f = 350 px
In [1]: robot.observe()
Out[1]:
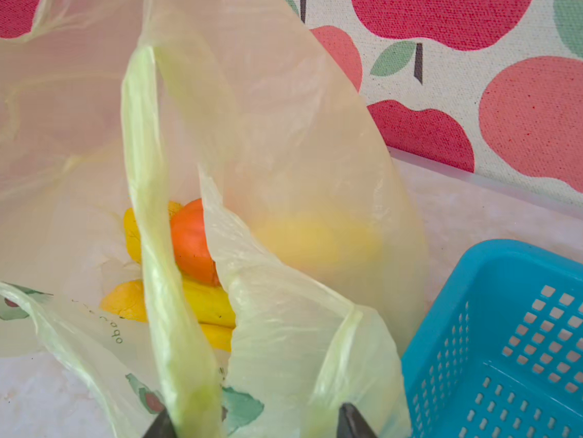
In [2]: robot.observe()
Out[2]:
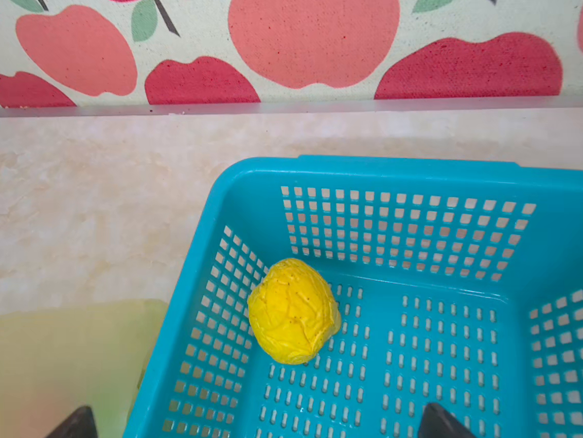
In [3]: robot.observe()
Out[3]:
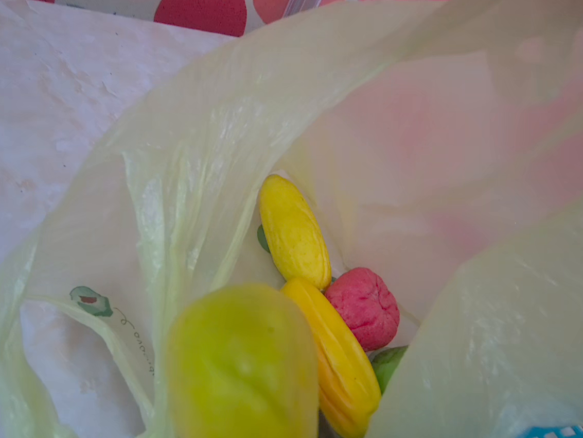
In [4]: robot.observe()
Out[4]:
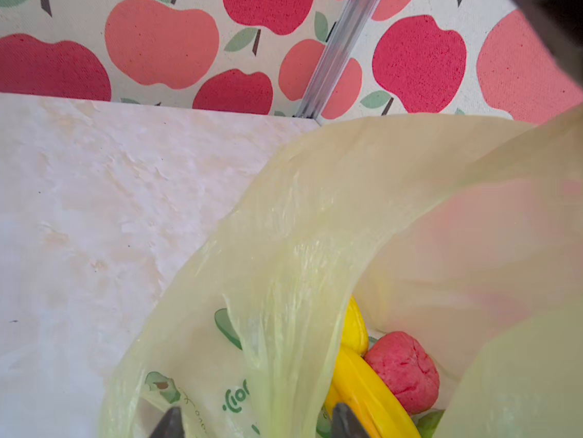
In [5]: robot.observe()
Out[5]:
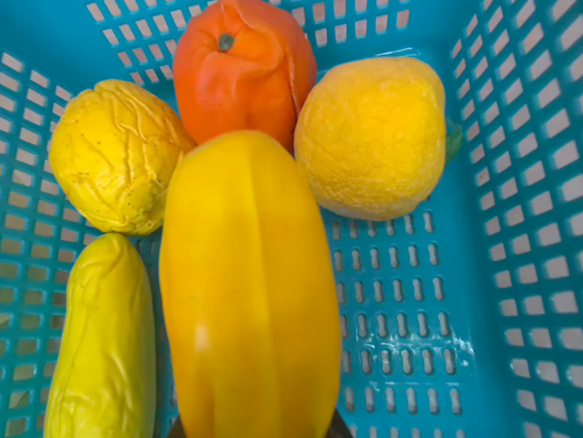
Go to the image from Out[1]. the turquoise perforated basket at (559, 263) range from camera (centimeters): 24.7
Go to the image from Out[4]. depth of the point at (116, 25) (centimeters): 49.2
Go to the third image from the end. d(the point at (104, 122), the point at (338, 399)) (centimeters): 33.4
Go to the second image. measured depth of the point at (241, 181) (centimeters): 26.5
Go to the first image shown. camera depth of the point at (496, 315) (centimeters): 28.4
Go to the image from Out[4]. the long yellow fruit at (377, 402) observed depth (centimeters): 29.7
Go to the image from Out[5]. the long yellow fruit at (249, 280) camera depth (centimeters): 7.8
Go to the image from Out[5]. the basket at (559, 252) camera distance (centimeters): 12.4
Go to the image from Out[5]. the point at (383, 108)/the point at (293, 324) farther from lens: point at (383, 108)
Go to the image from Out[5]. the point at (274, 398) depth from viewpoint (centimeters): 7.5
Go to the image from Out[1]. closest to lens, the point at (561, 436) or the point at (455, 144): point at (561, 436)
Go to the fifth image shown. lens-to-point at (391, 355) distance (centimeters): 16.4
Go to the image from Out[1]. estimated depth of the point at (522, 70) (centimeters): 38.0
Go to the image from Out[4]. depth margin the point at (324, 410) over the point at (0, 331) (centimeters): 7.9
